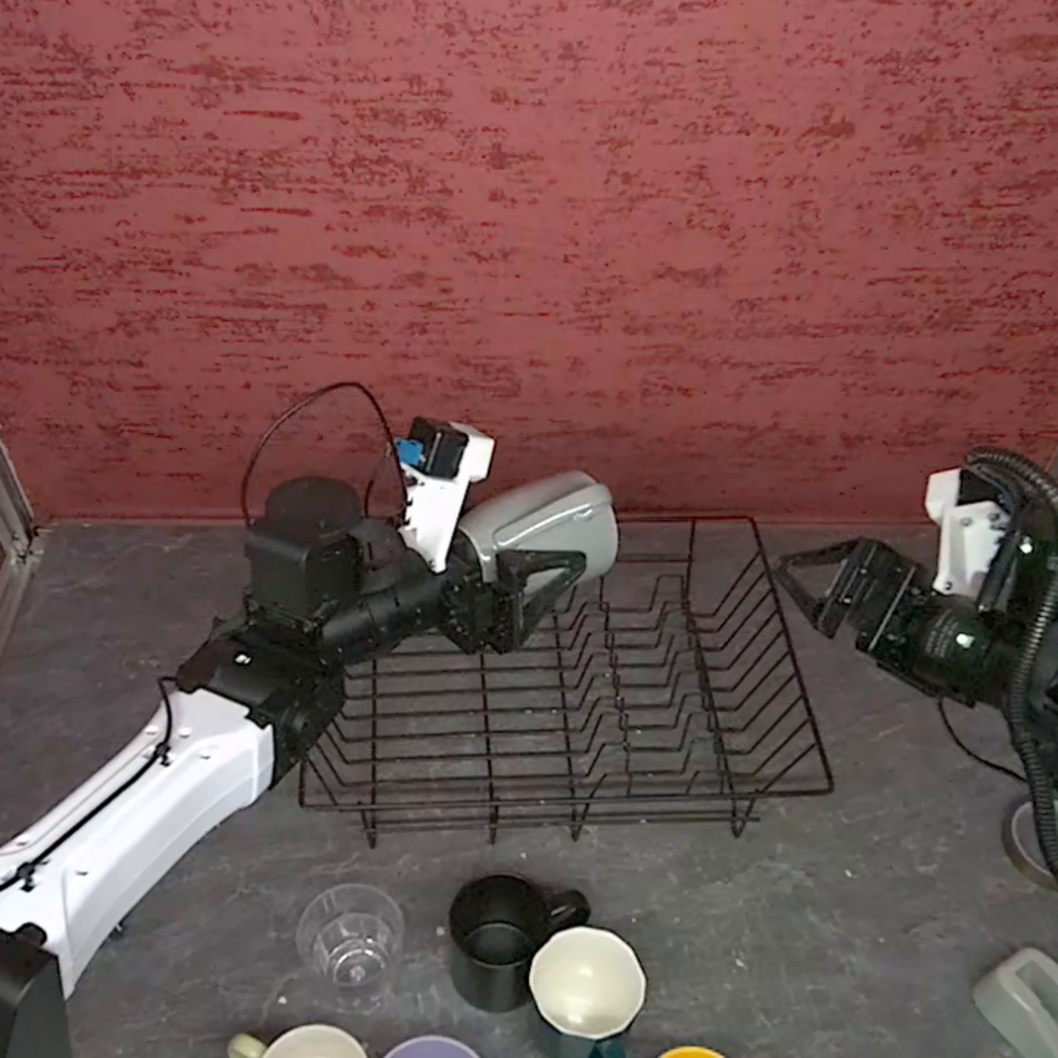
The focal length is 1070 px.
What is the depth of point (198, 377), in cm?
111.4
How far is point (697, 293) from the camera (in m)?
1.028
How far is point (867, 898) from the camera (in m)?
0.954
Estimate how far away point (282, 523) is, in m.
0.612
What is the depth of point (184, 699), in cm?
59.2
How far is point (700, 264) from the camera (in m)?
1.010
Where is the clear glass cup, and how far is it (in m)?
(351, 939), 0.915 m
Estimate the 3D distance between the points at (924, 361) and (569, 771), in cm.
56.9
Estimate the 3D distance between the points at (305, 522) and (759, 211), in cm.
59.1
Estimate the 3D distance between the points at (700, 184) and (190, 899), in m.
0.781
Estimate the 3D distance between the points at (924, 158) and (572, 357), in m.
0.360
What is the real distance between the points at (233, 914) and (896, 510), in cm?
87.5
